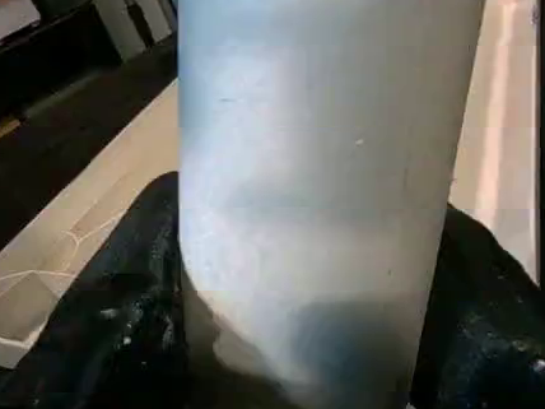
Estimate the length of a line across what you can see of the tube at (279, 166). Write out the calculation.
Real span ~ 3.8 cm
Edges: (181, 166), (452, 166)
Span in pixels = 452 - 181 = 271 px
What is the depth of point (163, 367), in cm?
7.3
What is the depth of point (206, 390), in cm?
8.0
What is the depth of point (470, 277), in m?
0.075
